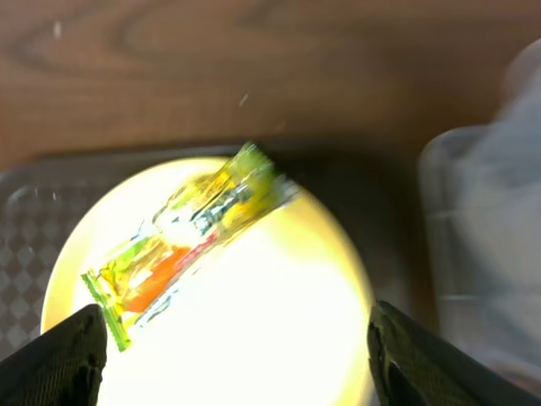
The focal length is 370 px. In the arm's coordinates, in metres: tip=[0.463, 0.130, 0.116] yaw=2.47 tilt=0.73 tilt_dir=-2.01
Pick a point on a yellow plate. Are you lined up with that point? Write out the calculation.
Yellow plate: at (254, 342)
Spot straight below the gripper: (271, 319)
Error right in the picture ≈ -0.011 m
Error up in the picture ≈ -0.012 m
Picture right, in the arm's axes = (cos(yaw), sin(yaw)) = (cos(2.47), sin(2.47)) = (-0.783, 0.622)
Picture up, in the arm's axes = (-sin(yaw), cos(yaw)) = (-0.622, -0.783)
Move = error right * picture right + error up * picture up = -0.011 * (-0.783, 0.622) + (-0.012) * (-0.622, -0.783) = (0.016, 0.003) m
Target = tip + move = (0.463, 0.130) + (0.016, 0.003) = (0.479, 0.133) m
Length of the move = sqrt(0.016^2 + 0.003^2) = 0.016 m
Lined up (within 0.02 m)? 0.016 < 0.02, so yes
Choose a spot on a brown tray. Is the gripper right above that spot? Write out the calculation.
Brown tray: at (36, 199)
Spot straight below the gripper: (271, 319)
Error right in the picture ≈ -0.165 m
Error up in the picture ≈ 0.079 m
Picture right, in the arm's axes = (cos(yaw), sin(yaw)) = (cos(2.47), sin(2.47)) = (-0.783, 0.622)
Picture up, in the arm's axes = (-sin(yaw), cos(yaw)) = (-0.622, -0.783)
Move = error right * picture right + error up * picture up = -0.165 * (-0.783, 0.622) + 0.079 * (-0.622, -0.783) = (0.080, -0.164) m
Target = tip + move = (0.463, 0.130) + (0.080, -0.164) = (0.543, -0.034) m
Length of the move = sqrt(0.080^2 + (-0.164)^2) = 0.182 m
Lined up (within 0.02 m)? 0.182 >= 0.02, so no
